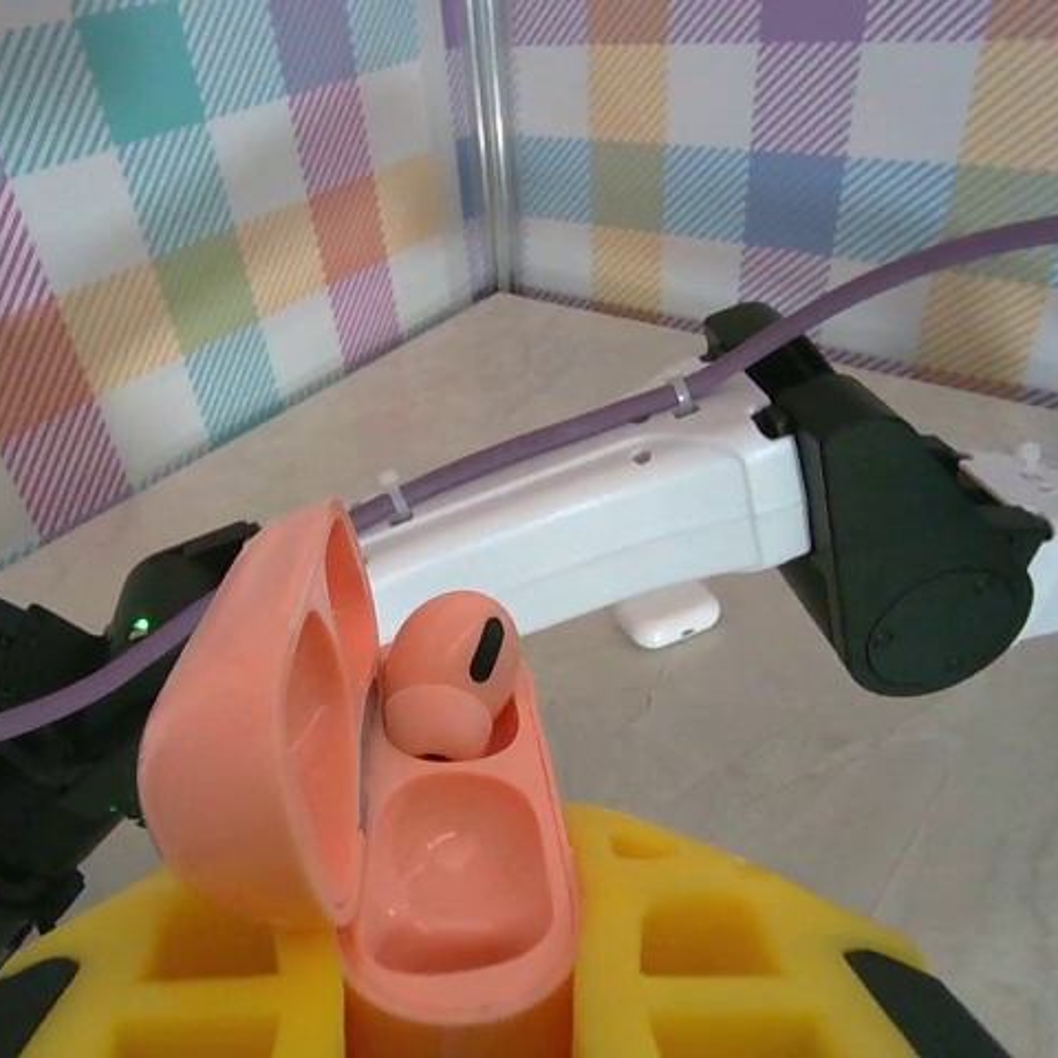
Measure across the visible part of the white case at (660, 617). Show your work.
Actual size ≈ 5.9 cm
Opposite edges: (624, 630), (716, 599)
Size in pixels = √((716 − 624)² + (630 − 599)²) = 97 px
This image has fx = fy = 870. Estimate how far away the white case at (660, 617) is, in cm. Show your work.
Depth = focal length × actual size / size in pixels = 870 × 5.9 / 97 = 52.9 cm
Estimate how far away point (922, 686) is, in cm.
28.7
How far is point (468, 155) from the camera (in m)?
0.954
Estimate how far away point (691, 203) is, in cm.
85.9
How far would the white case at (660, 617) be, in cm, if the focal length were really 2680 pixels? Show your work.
Depth = focal length × actual size / size in pixels = 2680 × 5.9 / 97 = 163.0 cm
